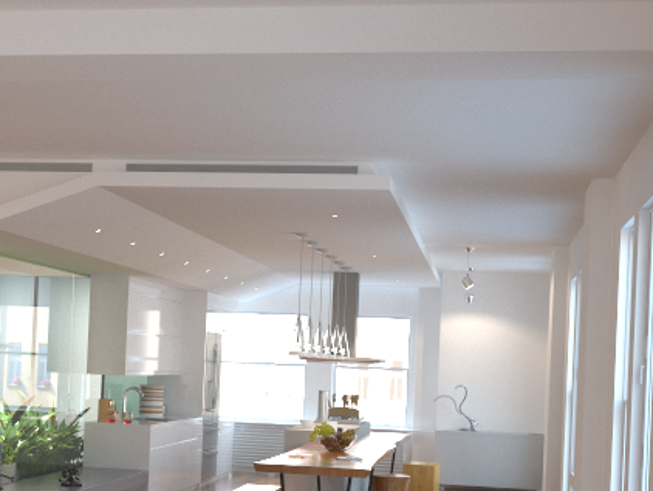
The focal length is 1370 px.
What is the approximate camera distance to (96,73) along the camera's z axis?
18.5 feet

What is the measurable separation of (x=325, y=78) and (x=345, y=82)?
492mm

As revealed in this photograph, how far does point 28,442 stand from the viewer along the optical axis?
11.6 metres

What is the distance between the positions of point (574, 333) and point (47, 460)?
478 cm

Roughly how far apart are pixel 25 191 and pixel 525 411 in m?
9.97

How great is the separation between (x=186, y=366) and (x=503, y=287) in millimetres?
4268

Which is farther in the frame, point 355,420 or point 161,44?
point 355,420

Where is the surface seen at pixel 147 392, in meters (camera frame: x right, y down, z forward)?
(-1.97, 1.62, 14.98)

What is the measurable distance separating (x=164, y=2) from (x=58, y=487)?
675cm

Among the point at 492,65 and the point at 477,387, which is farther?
the point at 477,387

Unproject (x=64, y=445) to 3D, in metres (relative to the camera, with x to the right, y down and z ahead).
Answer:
(-2.46, 1.87, 12.67)

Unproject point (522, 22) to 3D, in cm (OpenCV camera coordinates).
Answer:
(69, -79, 511)

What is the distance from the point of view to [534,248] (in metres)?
13.9

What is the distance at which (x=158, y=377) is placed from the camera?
1578cm

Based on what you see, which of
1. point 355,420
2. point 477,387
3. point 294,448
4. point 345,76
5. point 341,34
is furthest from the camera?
point 477,387

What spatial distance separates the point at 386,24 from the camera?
516cm

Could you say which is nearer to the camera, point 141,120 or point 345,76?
point 345,76

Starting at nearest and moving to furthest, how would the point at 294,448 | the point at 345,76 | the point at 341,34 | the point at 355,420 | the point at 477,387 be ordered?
1. the point at 341,34
2. the point at 345,76
3. the point at 294,448
4. the point at 355,420
5. the point at 477,387

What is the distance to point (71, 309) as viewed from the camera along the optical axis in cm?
1284

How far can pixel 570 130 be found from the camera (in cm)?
718

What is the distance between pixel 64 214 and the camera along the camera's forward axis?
29.6 ft

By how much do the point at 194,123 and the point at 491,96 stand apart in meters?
1.67

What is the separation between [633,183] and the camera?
300 inches
